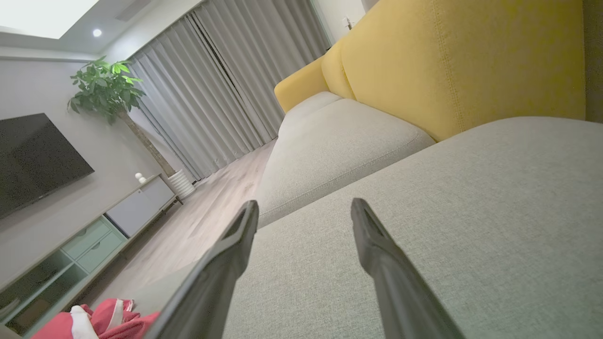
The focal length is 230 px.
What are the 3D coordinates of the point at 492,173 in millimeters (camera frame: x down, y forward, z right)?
(-19, 283, 236)

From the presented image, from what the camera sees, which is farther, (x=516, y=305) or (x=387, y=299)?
(x=516, y=305)

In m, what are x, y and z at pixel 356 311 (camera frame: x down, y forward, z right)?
(0.116, 0.217, 0.051)

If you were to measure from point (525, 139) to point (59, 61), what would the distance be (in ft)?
13.697

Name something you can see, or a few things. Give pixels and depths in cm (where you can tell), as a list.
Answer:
- dark wall screen [32,159]
- leafy green plant [103,85]: 247.6 cm

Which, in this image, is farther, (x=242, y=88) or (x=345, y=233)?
(x=242, y=88)

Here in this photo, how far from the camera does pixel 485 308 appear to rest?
17.1 cm

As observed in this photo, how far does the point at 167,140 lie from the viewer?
369.6 cm

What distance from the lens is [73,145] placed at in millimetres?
2349

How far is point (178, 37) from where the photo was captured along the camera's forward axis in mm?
3138

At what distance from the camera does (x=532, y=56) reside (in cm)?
43.4

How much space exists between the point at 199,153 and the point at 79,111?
60.96 inches

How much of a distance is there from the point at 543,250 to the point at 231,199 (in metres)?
2.092

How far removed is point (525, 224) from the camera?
8.14 inches

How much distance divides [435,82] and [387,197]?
34.0 cm

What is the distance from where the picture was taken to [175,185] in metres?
3.033

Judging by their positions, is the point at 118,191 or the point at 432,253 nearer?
the point at 432,253

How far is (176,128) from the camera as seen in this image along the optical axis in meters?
3.637
